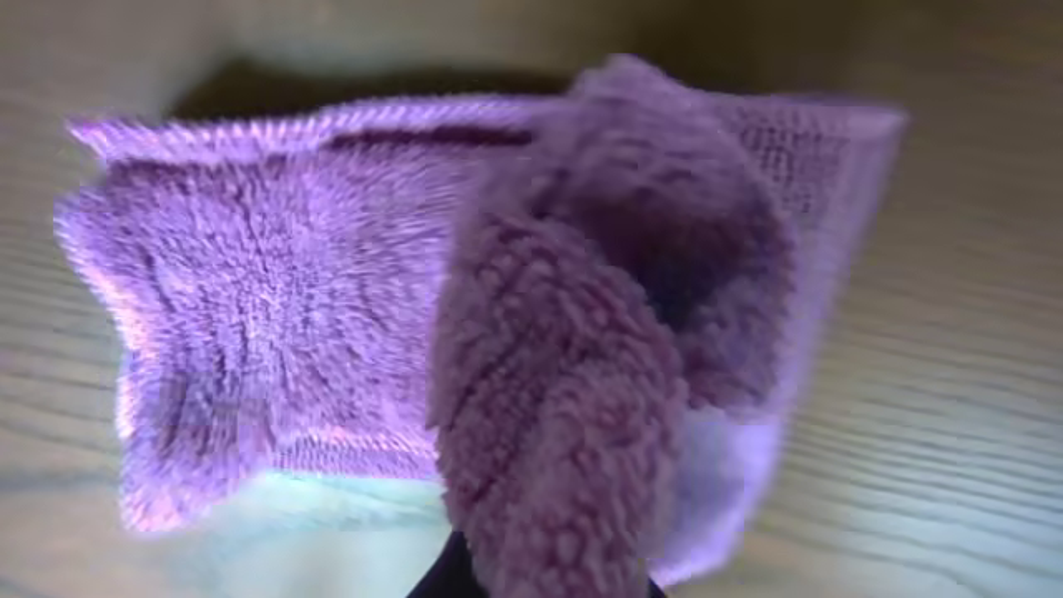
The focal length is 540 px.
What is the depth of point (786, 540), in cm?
17.5
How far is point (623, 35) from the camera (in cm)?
11.6
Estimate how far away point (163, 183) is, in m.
0.119
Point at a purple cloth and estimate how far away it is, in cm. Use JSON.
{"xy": [651, 206], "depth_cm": 10.9}
